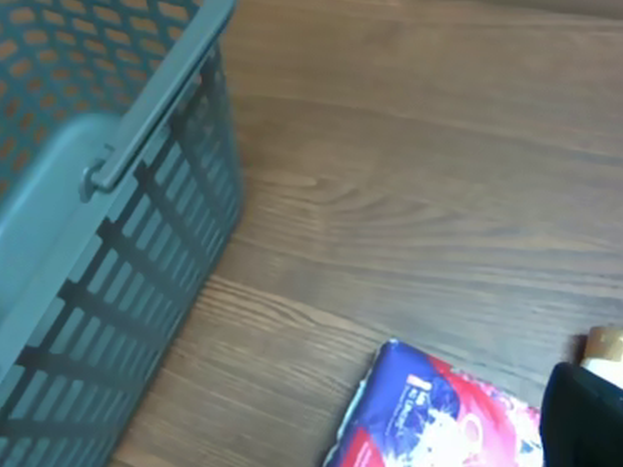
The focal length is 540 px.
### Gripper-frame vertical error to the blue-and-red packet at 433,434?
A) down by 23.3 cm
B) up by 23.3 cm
A) down by 23.3 cm

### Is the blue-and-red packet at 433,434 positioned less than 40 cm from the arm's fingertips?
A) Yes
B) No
A) Yes

